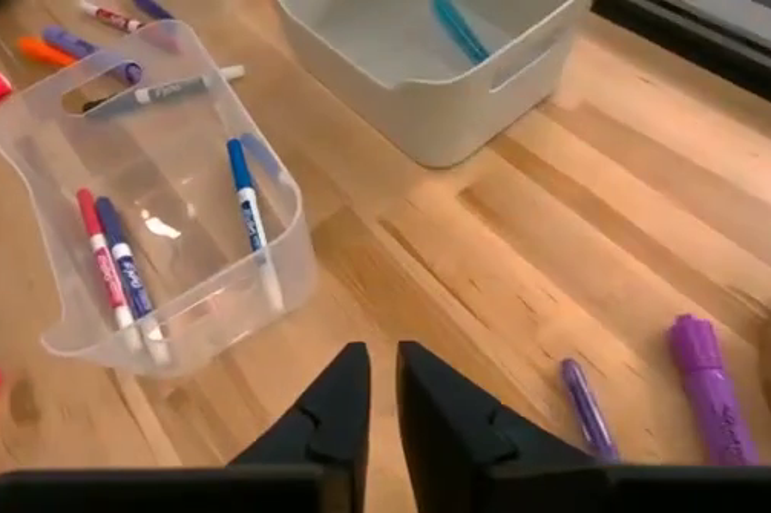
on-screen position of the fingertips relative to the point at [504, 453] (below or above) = Above.
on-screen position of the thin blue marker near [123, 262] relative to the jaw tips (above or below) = Above.
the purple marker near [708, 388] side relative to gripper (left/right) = Right.
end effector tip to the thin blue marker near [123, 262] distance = 25.9 centimetres.
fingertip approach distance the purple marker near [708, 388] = 10.2 centimetres.
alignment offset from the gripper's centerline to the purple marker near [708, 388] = 16.2 centimetres to the right / 7.5 centimetres down.
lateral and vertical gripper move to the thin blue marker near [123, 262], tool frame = 15.0 centimetres to the left / 4.8 centimetres down.
